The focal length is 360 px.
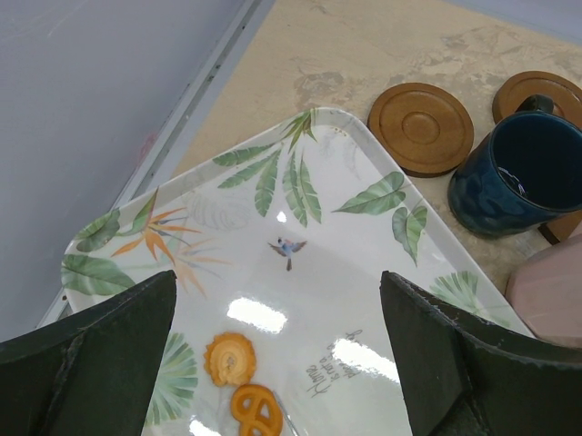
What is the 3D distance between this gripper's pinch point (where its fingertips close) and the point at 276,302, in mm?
160

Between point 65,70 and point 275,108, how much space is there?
188 mm

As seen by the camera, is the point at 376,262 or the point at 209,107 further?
the point at 209,107

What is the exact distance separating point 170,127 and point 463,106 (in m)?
0.314

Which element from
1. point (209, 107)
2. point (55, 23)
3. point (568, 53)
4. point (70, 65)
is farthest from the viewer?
point (568, 53)

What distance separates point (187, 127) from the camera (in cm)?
37.7

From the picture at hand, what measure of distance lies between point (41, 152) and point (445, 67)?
1.341ft

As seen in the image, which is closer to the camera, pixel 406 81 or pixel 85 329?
pixel 85 329

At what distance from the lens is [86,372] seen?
0.083m

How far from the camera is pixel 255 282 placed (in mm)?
307

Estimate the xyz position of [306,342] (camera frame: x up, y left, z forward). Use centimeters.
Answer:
(-10.0, -0.8, 29.1)

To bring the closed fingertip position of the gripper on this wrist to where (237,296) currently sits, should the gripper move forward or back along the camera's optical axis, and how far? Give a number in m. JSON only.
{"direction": "forward", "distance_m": 0.154}

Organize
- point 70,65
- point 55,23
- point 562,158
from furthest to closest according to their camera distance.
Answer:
point 562,158, point 70,65, point 55,23

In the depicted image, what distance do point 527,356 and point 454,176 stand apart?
0.999 feet

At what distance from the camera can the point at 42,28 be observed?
9.25 inches

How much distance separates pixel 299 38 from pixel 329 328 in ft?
1.058

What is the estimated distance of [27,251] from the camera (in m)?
0.289

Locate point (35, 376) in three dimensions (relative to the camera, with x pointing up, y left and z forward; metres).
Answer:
(-0.030, 0.050, 0.067)

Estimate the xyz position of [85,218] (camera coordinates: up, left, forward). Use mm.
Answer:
(2, 203, 337)

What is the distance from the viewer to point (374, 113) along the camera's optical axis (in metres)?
0.365

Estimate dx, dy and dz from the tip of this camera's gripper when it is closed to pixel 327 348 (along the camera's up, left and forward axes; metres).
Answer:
(-0.080, -0.034, 0.142)

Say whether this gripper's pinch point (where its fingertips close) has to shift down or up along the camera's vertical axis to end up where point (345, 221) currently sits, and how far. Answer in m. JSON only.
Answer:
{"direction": "up", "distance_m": 0.024}

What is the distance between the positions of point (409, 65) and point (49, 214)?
0.393m

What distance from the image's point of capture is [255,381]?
27.9 cm

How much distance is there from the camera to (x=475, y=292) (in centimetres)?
31.2

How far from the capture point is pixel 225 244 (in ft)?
1.041
